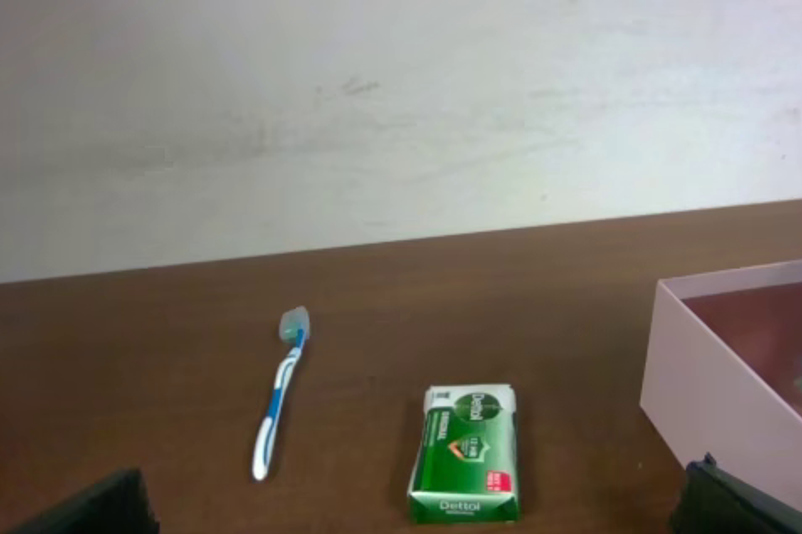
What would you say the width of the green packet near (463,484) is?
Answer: Roughly 5 centimeters
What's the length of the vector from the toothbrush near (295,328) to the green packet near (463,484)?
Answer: Roughly 23 centimeters
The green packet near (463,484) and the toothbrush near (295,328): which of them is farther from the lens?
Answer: The toothbrush
